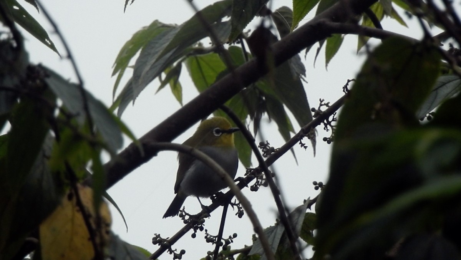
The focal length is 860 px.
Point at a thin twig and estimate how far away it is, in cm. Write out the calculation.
Pixel: (269, 180)
Edge pixels: (223, 105), (299, 258)
Size in the image = √((299 - 223)² + (258 - 105)²) = 171 px
Physical size ≈ 14.7 cm
Depth = focal length · physical size / size in the image = 860 · 14.7 / 171 = 73.9 cm
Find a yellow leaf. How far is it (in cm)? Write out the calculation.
Pixel: (73, 229)
Edge pixels: (43, 259), (103, 202)
Size in the image = √((103 - 43)² + (259 - 202)²) = 83 px
Physical size ≈ 6.6 cm
Depth = focal length · physical size / size in the image = 860 · 6.6 / 83 = 68.4 cm
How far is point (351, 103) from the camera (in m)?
0.59
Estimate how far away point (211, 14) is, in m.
1.01
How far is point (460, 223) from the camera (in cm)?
51.0
